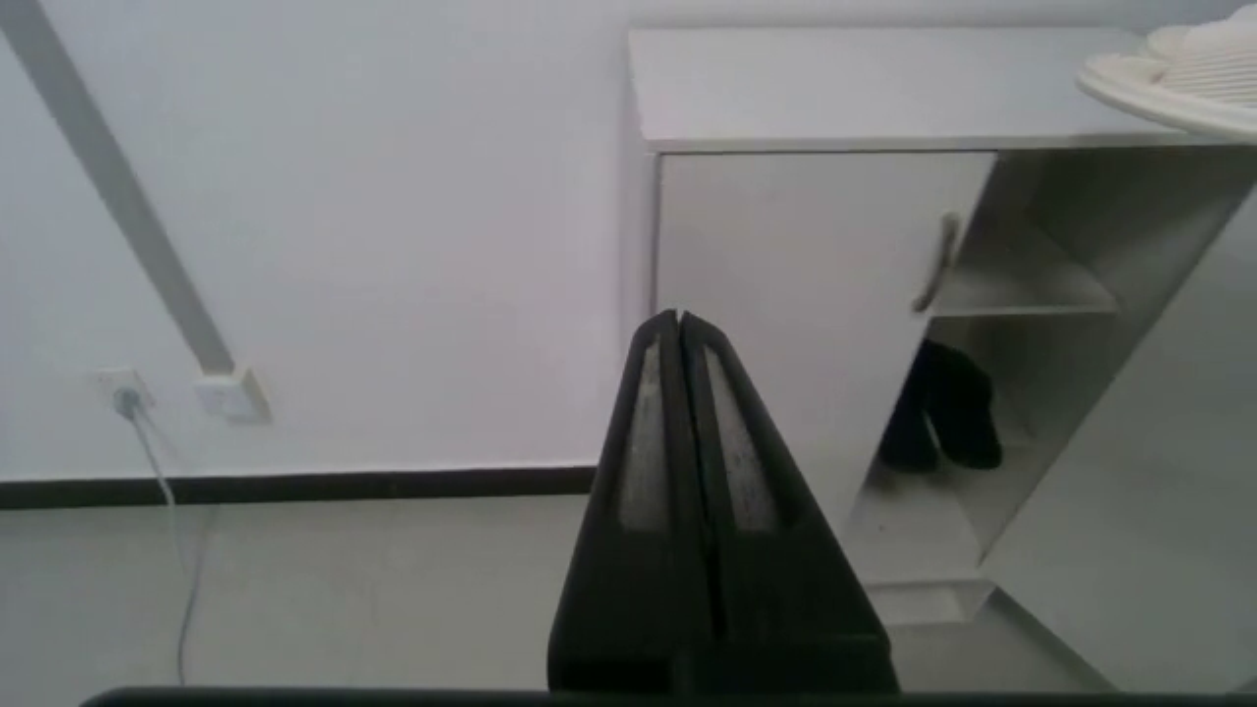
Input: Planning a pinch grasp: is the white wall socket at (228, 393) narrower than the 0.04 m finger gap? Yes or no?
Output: No
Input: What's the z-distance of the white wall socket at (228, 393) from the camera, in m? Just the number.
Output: 0.83
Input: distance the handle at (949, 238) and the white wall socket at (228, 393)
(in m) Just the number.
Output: 0.84
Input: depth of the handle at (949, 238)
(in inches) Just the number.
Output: 17
